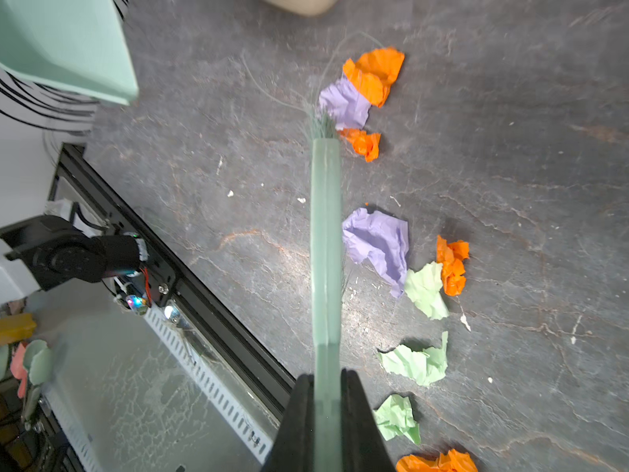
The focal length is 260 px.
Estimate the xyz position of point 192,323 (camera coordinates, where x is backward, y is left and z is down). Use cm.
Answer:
(-42.3, 19.1, 12.8)

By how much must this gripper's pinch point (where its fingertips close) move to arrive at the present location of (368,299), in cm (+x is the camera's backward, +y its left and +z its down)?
(-20.9, -6.0, 1.9)

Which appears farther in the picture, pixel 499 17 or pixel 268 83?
pixel 268 83

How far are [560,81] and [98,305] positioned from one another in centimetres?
74.9

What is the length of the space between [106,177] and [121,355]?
0.31 meters

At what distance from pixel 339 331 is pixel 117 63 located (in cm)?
22.3

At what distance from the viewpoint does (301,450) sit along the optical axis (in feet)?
0.20

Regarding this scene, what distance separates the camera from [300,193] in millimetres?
338

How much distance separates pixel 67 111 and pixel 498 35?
74.1cm

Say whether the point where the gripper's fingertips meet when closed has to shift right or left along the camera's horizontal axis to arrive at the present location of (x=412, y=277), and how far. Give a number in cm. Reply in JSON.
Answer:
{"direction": "right", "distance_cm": 10.3}

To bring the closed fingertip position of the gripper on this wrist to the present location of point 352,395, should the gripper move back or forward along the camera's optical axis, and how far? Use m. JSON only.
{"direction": "back", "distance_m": 0.017}

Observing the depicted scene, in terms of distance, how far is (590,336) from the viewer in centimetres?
21.7

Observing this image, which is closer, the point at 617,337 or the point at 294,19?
the point at 617,337

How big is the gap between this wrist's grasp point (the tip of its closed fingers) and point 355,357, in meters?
0.24

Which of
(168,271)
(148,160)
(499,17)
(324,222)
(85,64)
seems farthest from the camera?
(148,160)

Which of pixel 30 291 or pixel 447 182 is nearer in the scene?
pixel 447 182

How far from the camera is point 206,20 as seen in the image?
0.40 metres

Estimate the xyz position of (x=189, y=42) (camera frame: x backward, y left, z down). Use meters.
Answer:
(-0.418, 0.193, -0.281)

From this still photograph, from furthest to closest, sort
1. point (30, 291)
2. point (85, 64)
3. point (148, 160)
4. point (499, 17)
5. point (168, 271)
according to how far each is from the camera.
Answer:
point (148, 160)
point (168, 271)
point (30, 291)
point (499, 17)
point (85, 64)

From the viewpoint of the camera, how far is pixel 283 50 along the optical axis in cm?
34.5

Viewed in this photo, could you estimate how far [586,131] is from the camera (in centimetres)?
21.6

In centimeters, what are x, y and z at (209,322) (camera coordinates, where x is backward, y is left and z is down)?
(-40.8, 15.9, 12.3)

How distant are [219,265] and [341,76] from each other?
0.957ft

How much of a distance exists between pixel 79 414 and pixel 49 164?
19.45 inches

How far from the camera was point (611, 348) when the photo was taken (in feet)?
0.69

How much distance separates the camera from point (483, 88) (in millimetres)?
248

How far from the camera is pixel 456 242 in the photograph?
25.6 cm
